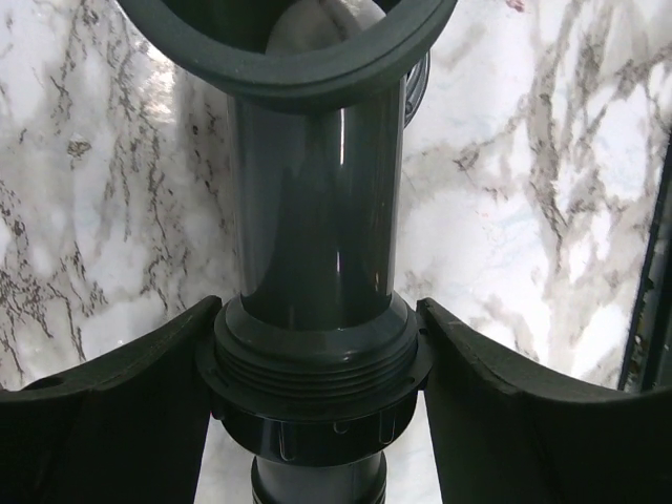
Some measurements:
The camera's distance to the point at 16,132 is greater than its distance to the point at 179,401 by 0.9 in.
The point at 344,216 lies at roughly 3.7 in from the camera.
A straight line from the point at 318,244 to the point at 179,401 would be 2.2 in long.
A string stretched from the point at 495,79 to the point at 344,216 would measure 5.1 in.
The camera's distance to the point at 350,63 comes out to 2.7 in.
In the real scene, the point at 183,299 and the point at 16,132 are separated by 3.0 in, point to point.
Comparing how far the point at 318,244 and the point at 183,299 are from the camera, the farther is the point at 183,299.
